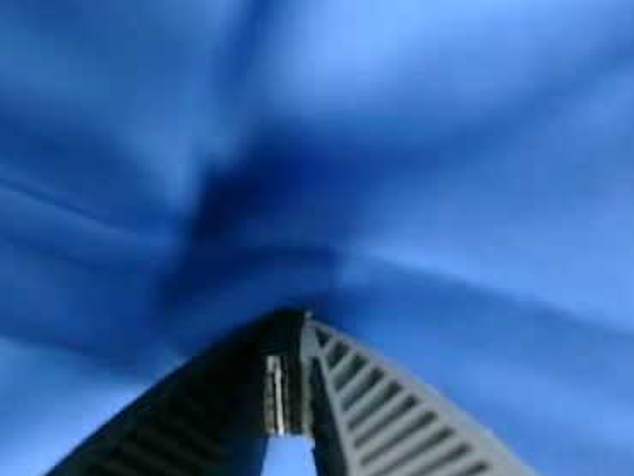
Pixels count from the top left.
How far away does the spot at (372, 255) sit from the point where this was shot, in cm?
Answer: Around 12.7 cm
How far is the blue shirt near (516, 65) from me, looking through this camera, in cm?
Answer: Around 11.3 cm
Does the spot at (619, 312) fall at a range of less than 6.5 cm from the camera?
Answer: Nope
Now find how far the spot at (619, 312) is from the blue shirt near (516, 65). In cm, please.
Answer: Around 4.7 cm
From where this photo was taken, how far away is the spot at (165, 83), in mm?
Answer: Around 115 mm
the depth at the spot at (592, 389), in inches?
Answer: Around 5.4 in
